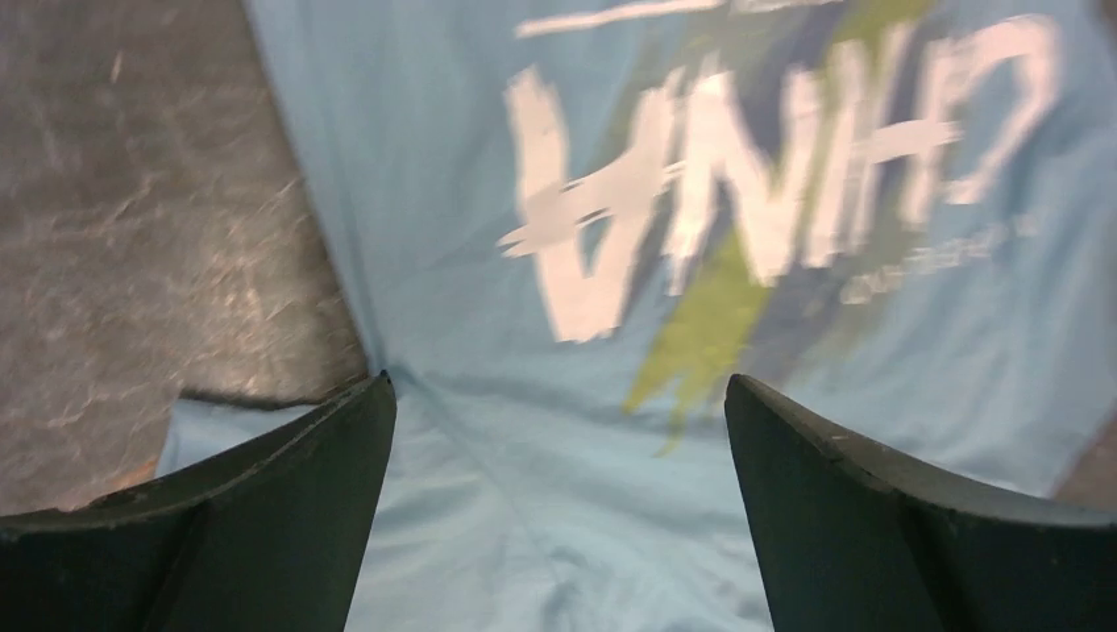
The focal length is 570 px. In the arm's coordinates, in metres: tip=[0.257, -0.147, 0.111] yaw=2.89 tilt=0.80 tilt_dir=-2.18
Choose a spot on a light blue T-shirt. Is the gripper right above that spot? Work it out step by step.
Light blue T-shirt: at (657, 196)
Spot straight below the gripper: (481, 330)
Error right in the image ≈ 0.084 m
Error up in the image ≈ 0.057 m
Image right, in the arm's axes = (cos(yaw), sin(yaw)) = (cos(2.89), sin(2.89)) = (-0.969, 0.249)
Image up, in the arm's axes = (-sin(yaw), cos(yaw)) = (-0.249, -0.969)
Move = error right × image right + error up × image up = 0.084 × (-0.969, 0.249) + 0.057 × (-0.249, -0.969) = (-0.096, -0.034) m
New position = tip + move = (0.257, -0.147) + (-0.096, -0.034) = (0.161, -0.181) m
Length of the move = √((-0.096)² + (-0.034)²) = 0.102 m
Lined up (within 0.02 m)? 0.102 ≥ 0.02, so no
